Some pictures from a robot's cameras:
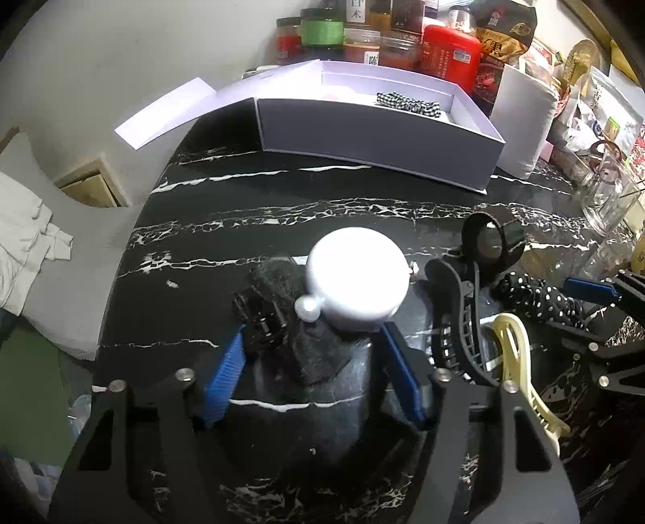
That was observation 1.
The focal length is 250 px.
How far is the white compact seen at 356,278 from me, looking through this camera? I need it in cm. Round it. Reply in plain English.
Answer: The camera is 11 cm from the white compact seen at 356,278.
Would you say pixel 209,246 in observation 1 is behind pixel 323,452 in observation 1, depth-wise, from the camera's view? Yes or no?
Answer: Yes.
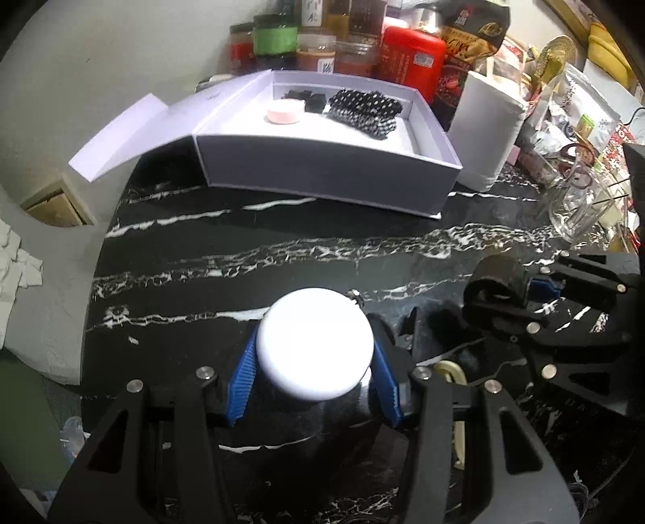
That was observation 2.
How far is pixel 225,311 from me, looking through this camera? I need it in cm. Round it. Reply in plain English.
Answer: The camera is 16 cm from pixel 225,311.
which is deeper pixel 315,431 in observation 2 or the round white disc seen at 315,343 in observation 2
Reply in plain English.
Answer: Pixel 315,431 in observation 2, it's more distant.
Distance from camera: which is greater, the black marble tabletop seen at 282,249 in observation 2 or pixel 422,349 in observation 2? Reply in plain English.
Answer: The black marble tabletop seen at 282,249 in observation 2, it's more distant.
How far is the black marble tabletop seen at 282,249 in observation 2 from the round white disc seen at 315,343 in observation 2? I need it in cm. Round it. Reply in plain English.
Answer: Somewhere around 10 cm.
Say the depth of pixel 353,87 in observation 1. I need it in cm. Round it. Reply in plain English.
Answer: 32 cm.
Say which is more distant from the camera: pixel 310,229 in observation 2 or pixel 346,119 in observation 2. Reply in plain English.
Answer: Pixel 346,119 in observation 2.
